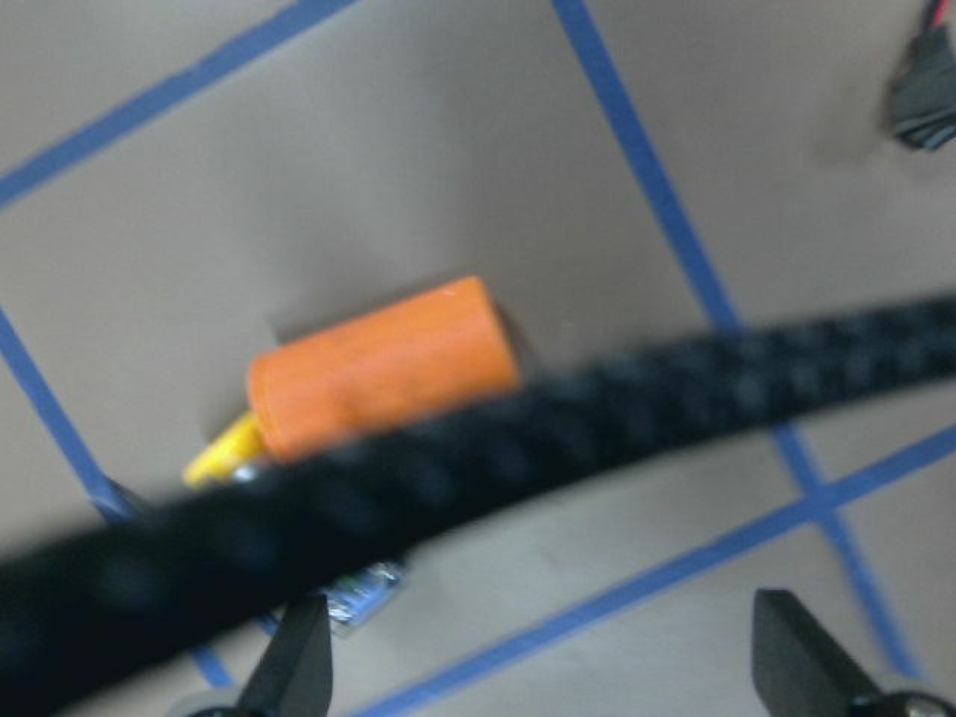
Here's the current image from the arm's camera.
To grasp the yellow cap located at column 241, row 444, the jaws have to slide left.
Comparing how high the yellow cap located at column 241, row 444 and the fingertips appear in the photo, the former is higher.
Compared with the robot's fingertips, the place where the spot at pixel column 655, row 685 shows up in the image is lower.
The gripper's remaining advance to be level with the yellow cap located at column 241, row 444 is 70 mm.
